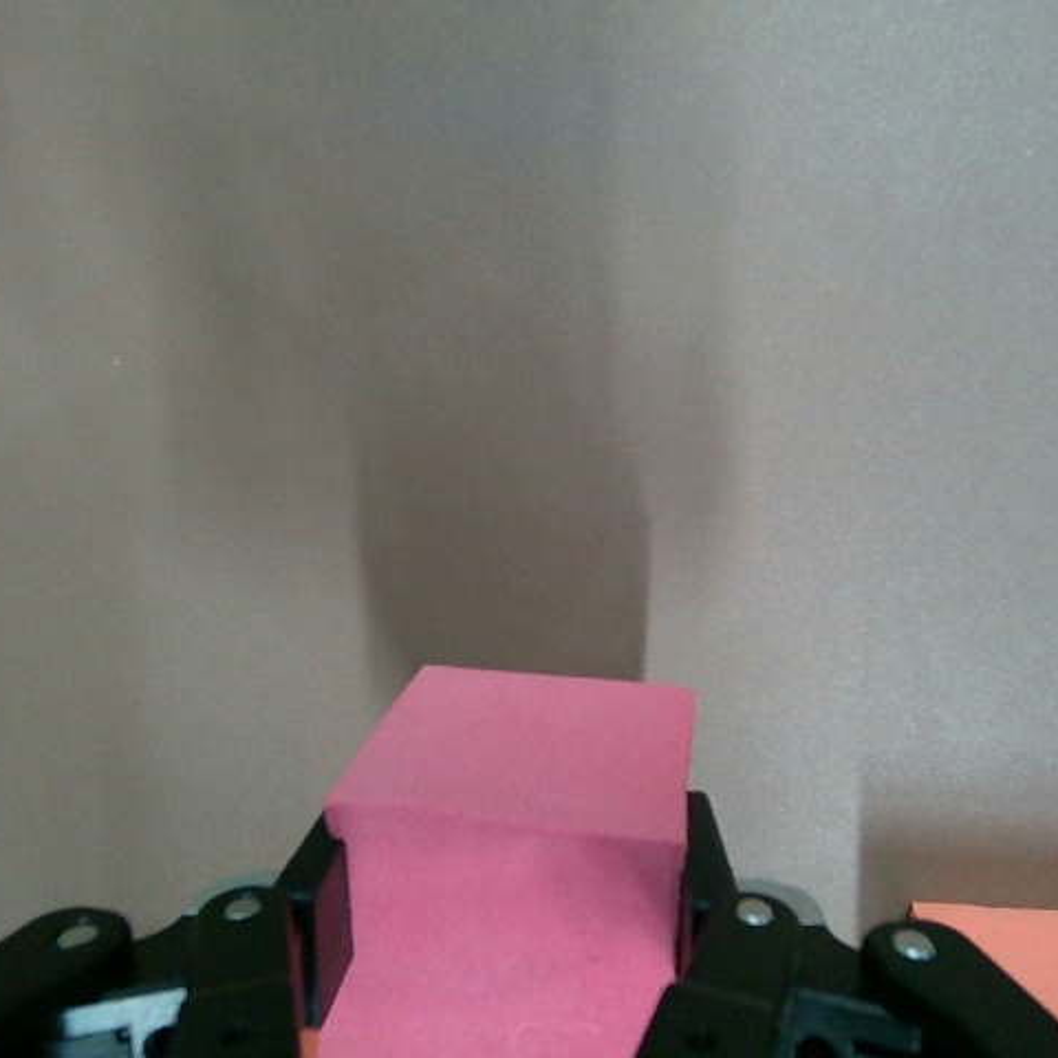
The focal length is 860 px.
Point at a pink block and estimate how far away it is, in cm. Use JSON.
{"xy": [508, 814], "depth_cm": 13.1}
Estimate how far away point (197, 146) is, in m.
0.221
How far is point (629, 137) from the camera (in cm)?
20.5
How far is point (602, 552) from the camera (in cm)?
22.3
